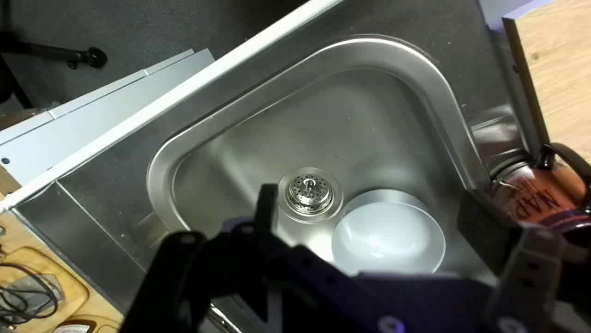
**Question:** Measure the steel sink located at x=323, y=120 to the mug located at x=537, y=192, straight line. Use m. Format: JSON
**Answer:** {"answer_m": 0.289}

**Question:** what depth is the mug located at x=537, y=192 at
Use m. Format: JSON
**Answer:** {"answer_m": 0.312}

**Question:** Checking: how far is the steel sink located at x=323, y=120 from my camera right now, in m? Format: JSON
**Answer:** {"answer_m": 0.516}

**Question:** The pale bowl located at x=388, y=236 further away than the spot at pixel x=567, y=29? Format: JSON
**Answer:** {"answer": true}

**Question:** How long would a straight line from the spot at pixel x=331, y=283 to the drain strainer located at x=310, y=190 be, in m? Format: JSON
**Answer:** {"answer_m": 0.497}

